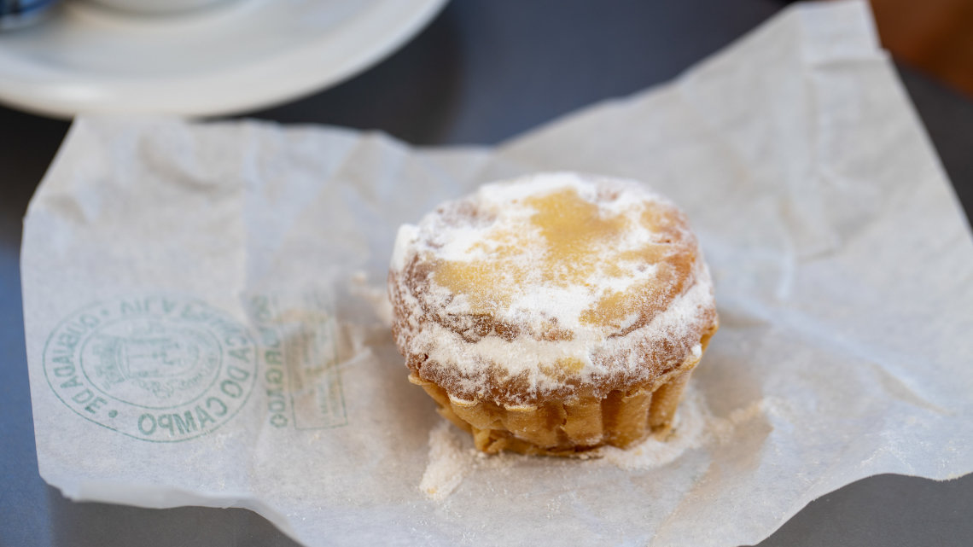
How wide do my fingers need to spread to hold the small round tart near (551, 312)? Looks like 6.5 centimeters.
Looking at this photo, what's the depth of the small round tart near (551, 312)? Depth: 25.1 centimeters.
